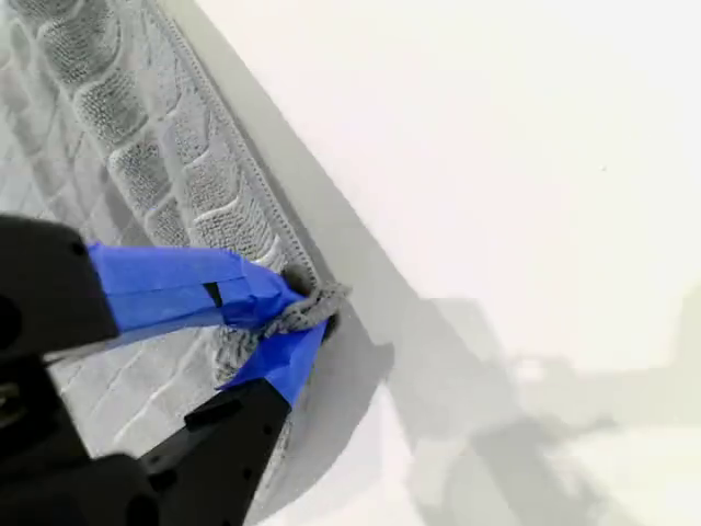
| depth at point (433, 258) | 6.6 inches |
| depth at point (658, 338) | 5.4 inches |
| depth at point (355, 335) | 7.2 inches |
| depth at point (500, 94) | 5.8 inches |
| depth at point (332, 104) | 6.8 inches |
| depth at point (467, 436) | 6.7 inches |
